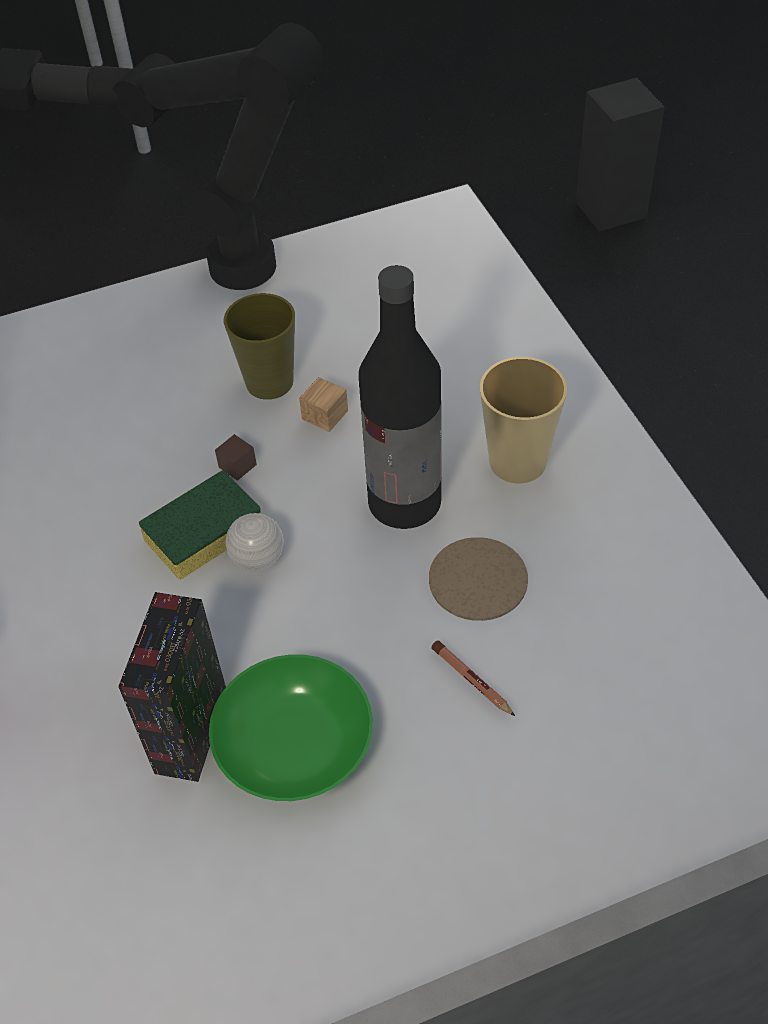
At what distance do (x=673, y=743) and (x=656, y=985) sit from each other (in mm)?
245

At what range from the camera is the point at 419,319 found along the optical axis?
4.709 ft

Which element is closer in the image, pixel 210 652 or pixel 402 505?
pixel 210 652

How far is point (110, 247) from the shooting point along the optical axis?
2.497 meters

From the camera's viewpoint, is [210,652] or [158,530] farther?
[158,530]

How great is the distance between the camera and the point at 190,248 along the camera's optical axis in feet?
8.153

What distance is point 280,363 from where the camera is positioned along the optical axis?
1.320m

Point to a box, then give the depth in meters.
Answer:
[173, 685], 0.971 meters

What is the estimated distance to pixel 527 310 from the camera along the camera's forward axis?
1.438m

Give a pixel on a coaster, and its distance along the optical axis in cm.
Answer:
(478, 579), 119.9 cm

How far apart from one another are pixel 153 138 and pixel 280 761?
1.990m

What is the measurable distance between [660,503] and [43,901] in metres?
0.698

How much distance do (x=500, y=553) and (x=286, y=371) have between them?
32.0cm

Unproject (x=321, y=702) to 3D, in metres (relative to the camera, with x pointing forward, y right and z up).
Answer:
(1.119, -0.057, -0.174)

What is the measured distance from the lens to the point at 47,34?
3.005m

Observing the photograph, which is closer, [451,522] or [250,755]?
[250,755]

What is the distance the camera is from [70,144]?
2720 mm

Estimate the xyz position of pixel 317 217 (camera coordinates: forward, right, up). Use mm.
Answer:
(2531, -137, 609)

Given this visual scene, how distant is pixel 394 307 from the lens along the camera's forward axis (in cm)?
104.1
